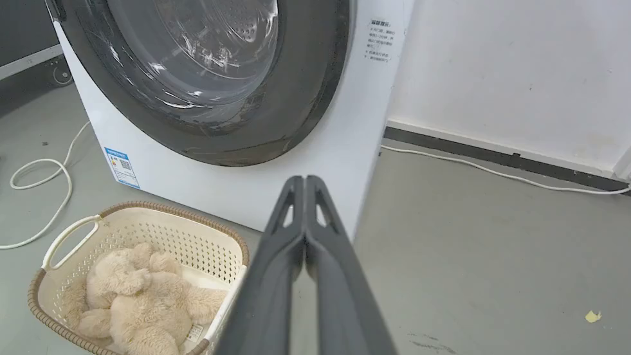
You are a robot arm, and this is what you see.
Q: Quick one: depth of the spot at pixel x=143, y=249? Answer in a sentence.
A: It's about 0.58 meters away.
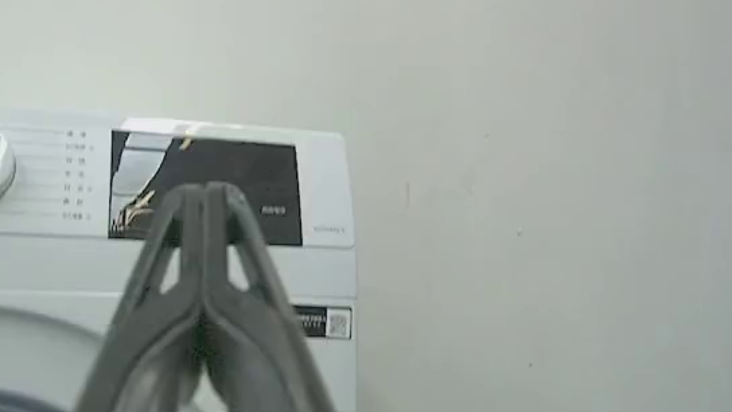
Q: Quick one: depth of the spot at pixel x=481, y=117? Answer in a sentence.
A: It's about 0.92 meters away.
